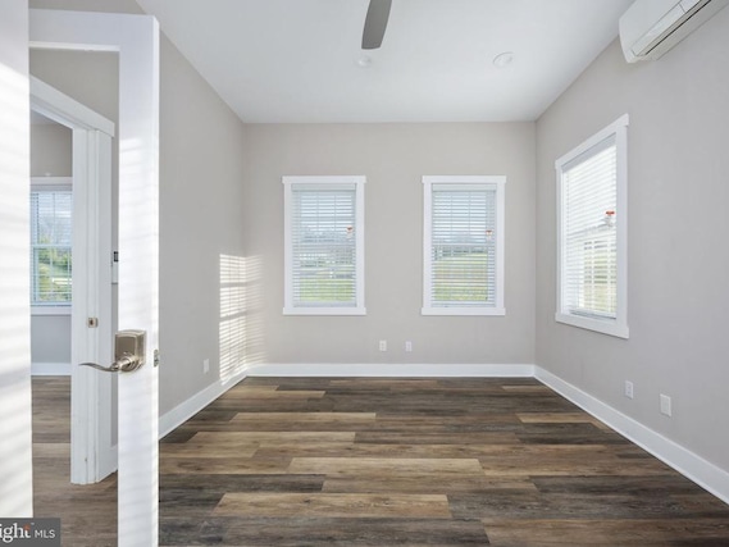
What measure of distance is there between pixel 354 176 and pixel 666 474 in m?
3.59

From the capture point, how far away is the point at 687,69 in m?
2.00

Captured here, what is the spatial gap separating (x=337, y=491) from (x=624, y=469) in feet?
5.54

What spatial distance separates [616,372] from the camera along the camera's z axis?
2.63 meters

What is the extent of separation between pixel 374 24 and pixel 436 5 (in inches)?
25.6

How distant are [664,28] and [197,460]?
146 inches

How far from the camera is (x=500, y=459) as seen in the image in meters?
2.27

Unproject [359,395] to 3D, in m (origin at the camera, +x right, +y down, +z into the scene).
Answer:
(-0.04, 1.16, 3.52)

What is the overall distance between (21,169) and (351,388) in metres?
3.18

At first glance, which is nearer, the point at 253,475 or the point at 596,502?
the point at 596,502

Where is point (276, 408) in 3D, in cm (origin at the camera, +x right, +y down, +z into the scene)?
(-76, 116, 323)

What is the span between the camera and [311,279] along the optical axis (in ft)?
14.0

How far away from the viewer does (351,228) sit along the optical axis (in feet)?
13.8

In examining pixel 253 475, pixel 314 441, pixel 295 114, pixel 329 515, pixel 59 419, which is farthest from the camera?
pixel 295 114

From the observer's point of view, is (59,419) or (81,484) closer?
(81,484)

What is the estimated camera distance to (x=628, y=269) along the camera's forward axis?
8.21ft

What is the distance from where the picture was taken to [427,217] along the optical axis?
4.08 m

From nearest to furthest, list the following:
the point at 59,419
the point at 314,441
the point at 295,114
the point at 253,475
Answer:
the point at 253,475, the point at 314,441, the point at 59,419, the point at 295,114

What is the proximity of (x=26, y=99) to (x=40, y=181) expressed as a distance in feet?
15.0

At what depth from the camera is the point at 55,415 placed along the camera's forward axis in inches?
123

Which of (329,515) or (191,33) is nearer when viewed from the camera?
(329,515)

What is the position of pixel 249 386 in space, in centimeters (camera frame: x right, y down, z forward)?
(-117, 116, 384)

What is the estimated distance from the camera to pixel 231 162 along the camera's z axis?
3910mm
